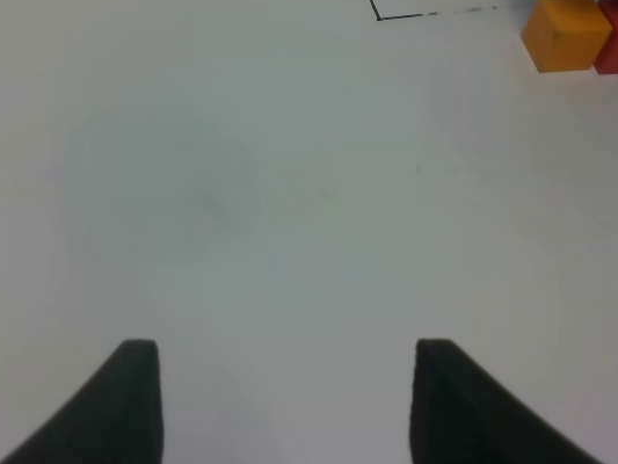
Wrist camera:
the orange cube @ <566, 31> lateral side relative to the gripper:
Right
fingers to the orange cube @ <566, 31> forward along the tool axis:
39.5 centimeters
